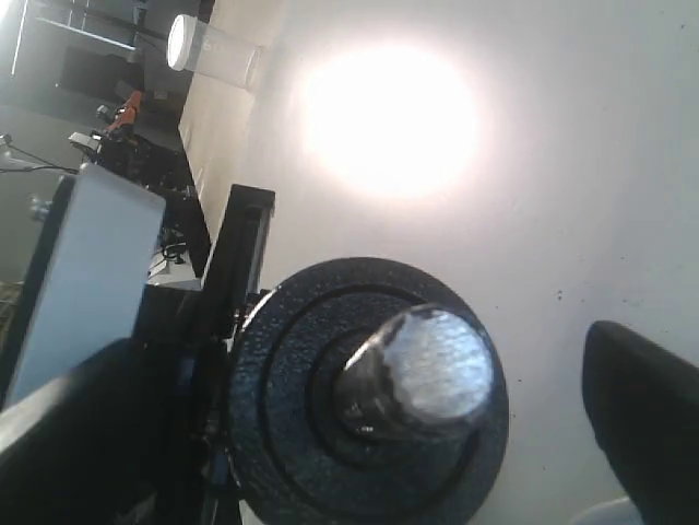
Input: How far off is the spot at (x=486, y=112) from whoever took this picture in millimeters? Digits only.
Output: 309
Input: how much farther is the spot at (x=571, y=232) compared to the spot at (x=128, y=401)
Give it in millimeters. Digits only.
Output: 139
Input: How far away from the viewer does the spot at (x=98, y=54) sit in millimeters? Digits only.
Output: 3441
